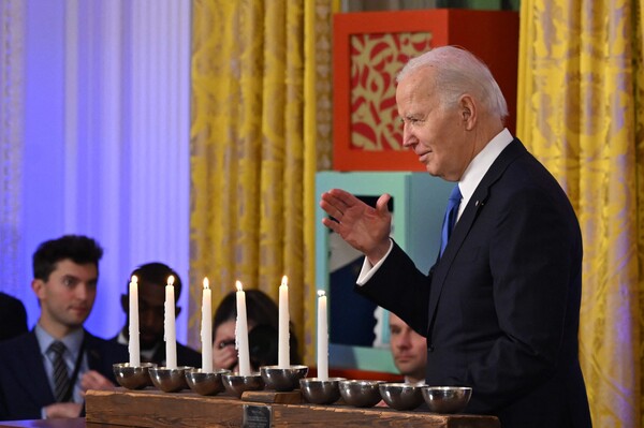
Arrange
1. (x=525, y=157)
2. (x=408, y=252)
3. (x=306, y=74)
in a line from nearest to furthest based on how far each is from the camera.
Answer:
(x=525, y=157), (x=408, y=252), (x=306, y=74)

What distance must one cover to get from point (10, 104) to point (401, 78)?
5078 mm

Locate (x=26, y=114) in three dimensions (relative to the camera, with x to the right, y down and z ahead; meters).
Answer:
(-1.11, -0.37, 9.72)

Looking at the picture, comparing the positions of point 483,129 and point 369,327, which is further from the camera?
point 369,327

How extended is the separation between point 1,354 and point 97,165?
2.01 metres

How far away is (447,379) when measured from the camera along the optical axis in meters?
4.45

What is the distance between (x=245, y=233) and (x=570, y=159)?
1964 mm

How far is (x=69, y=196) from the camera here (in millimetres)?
9799

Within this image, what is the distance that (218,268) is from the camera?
8816 millimetres

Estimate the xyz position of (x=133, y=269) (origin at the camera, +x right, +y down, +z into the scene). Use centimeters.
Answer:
(-67, 20, 920)

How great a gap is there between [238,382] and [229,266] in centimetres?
437

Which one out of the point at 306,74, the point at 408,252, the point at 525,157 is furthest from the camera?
the point at 306,74

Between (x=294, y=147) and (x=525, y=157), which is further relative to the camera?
(x=294, y=147)

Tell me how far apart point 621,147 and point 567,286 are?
2.54 m

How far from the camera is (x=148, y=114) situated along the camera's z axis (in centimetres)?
946

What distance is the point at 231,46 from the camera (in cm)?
870

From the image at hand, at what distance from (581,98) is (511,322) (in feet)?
9.34

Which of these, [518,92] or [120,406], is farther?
[518,92]

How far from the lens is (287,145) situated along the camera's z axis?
27.9 ft

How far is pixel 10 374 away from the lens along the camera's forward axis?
25.4 ft

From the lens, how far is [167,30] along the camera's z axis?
9.36 m

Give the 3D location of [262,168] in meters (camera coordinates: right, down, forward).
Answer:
(-0.20, -0.15, 8.60)

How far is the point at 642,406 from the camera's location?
6843 millimetres
